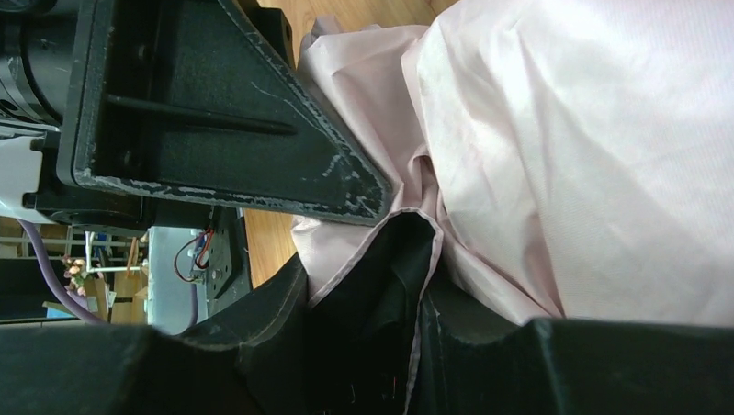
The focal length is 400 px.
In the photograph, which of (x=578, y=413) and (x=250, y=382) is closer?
(x=578, y=413)

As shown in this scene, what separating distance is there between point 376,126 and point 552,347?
9.0 cm

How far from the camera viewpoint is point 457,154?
108mm

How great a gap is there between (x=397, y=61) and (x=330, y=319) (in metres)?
0.082

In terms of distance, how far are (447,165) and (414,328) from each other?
45mm

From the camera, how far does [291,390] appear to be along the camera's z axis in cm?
9.4

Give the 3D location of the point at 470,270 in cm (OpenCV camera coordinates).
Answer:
(2.8, 1.7, 10.8)

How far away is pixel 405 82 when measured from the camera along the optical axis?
12.4cm

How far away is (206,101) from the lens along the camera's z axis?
0.354 feet

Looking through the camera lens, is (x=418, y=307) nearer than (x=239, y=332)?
No

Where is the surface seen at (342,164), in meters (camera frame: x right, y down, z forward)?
(-0.007, -0.012, 0.109)

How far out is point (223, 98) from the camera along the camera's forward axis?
10.8 centimetres

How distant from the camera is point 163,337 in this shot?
0.040 meters

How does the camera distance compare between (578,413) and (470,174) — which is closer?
(578,413)

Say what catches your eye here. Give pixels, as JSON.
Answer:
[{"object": "umbrella fabric", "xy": [581, 155]}]

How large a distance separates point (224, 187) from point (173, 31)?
46 millimetres

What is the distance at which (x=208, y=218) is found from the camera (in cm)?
39.4

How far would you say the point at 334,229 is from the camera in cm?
11.4
